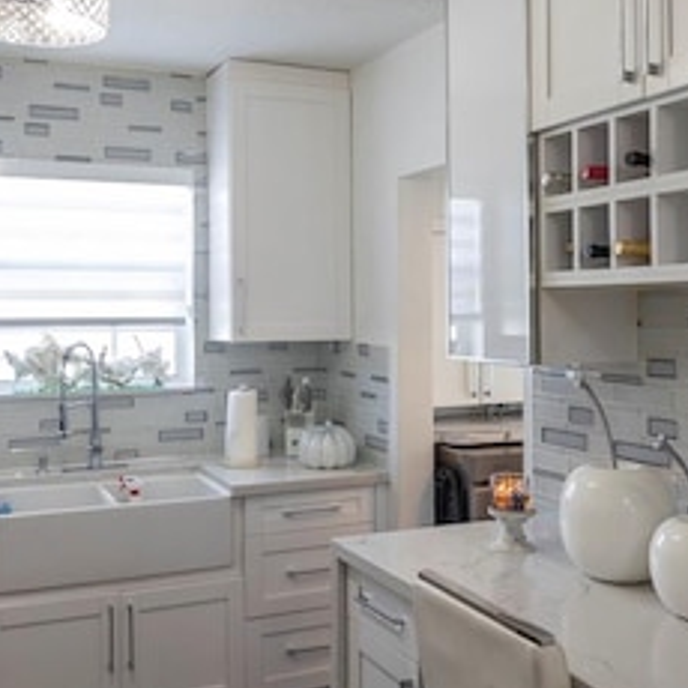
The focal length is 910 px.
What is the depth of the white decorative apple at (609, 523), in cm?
197.0
